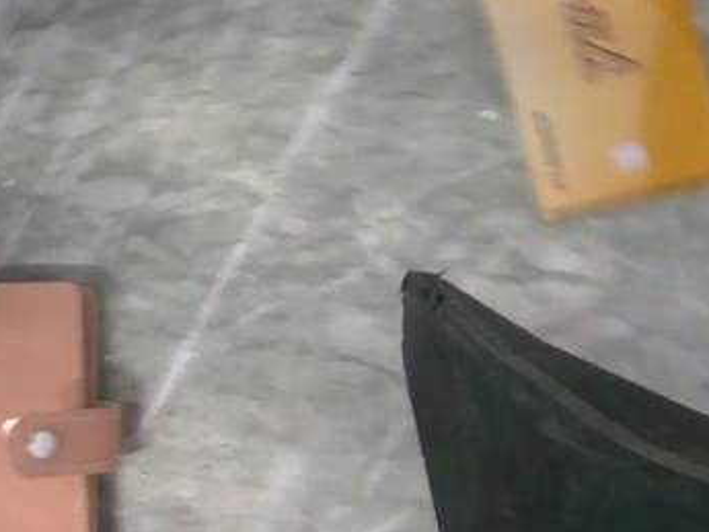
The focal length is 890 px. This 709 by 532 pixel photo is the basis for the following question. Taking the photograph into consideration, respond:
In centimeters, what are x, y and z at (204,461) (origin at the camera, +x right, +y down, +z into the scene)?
(-5.4, 6.9, 31.8)

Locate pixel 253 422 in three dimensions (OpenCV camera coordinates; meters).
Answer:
(-0.036, 0.054, 0.316)

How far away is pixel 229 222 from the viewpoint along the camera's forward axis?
0.311 metres

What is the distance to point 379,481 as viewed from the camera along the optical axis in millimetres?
312

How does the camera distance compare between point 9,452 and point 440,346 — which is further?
point 9,452

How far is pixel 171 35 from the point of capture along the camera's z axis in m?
0.309

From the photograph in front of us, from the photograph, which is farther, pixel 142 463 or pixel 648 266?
pixel 142 463

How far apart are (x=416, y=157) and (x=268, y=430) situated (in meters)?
0.106

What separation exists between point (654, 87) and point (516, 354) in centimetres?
20.0

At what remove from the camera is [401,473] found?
0.311 metres

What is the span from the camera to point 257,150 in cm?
30.9

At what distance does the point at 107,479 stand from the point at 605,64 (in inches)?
8.65

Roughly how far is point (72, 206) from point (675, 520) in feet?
0.905

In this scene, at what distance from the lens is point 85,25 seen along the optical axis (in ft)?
1.022

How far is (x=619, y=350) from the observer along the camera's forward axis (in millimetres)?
302

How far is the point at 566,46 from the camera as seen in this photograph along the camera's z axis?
288 millimetres

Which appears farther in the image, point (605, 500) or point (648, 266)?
point (648, 266)

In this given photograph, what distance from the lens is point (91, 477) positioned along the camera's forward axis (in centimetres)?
31.3

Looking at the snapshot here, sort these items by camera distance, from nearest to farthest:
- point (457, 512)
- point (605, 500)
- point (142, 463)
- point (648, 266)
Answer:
point (605, 500), point (457, 512), point (648, 266), point (142, 463)

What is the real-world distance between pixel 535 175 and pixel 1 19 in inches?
7.89

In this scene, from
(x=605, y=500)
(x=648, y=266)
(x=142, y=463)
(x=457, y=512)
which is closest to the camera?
(x=605, y=500)

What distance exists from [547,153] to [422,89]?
0.045m

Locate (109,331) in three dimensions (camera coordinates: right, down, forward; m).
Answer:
(-0.089, 0.024, 0.318)
